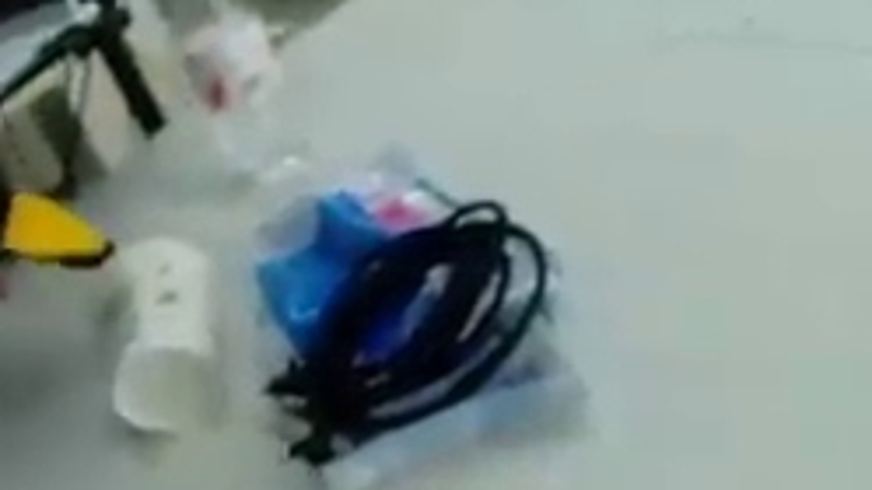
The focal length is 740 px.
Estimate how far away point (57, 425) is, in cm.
37.6
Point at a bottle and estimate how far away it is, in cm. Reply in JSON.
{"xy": [222, 36], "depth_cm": 45.4}
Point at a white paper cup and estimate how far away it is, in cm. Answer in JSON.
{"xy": [166, 372], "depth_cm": 32.3}
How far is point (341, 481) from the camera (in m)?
0.257
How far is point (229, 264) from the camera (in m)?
0.447
